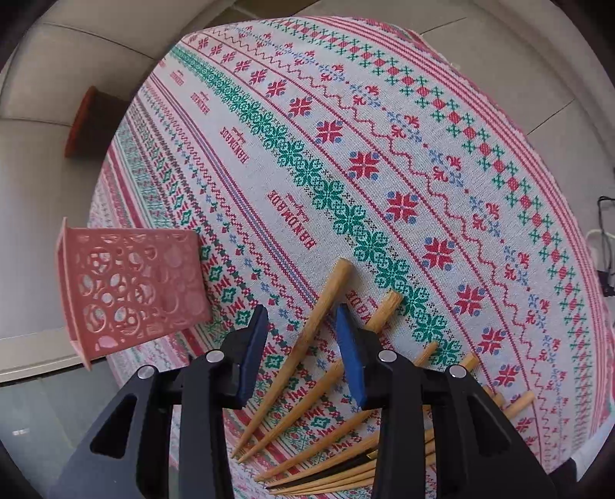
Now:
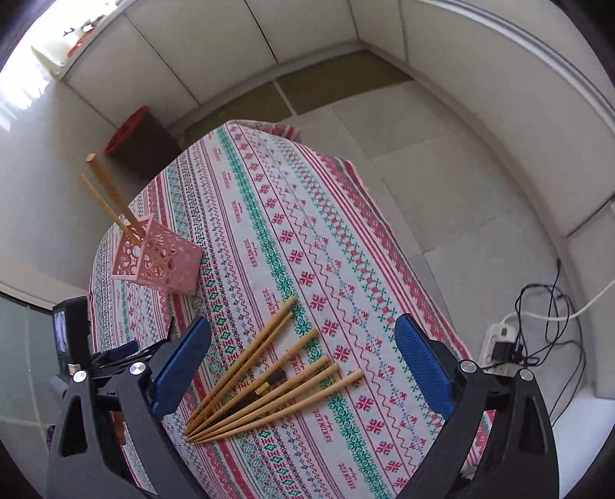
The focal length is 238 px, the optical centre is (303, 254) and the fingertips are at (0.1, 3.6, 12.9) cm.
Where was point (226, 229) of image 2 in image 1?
[224, 183]
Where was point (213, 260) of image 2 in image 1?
[220, 250]
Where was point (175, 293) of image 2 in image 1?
[183, 328]
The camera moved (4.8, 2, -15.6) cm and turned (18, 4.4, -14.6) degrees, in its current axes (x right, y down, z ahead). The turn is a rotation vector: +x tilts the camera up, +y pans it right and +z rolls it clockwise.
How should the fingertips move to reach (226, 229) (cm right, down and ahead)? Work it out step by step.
In image 1: (224, 183)
Lens distortion: too large to triangulate
Depth ~ 31.5 cm
Right of the camera ~ -10.7 cm
Down from the camera ~ -3.4 cm
From the fingertips = (right, down, depth) - fingertips = (-10.7, -3.4, 31.5) - (0.1, 3.6, 12.9) = (-10.8, -7.0, 18.6) cm
Between the fingers? no
